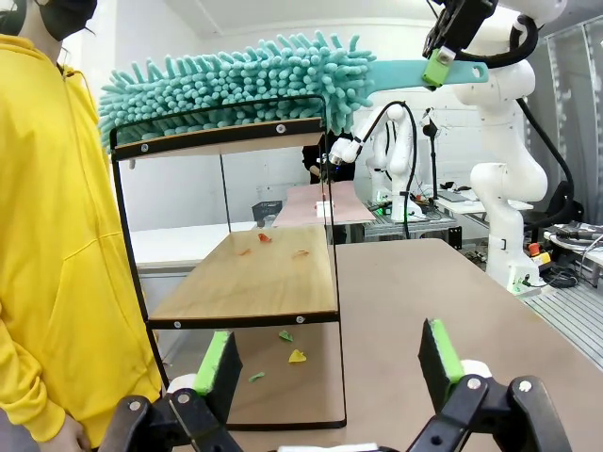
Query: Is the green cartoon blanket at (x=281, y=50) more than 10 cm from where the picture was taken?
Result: I'd need a view that shows the green cartoon blanket, and this one doesn't.
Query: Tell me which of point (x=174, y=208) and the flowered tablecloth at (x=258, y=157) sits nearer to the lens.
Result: The camera can't see the flowered tablecloth from here.
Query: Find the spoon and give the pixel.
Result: I can't tell, because I don't see any spoon.
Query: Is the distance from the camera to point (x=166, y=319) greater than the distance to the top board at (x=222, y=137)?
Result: Yes.
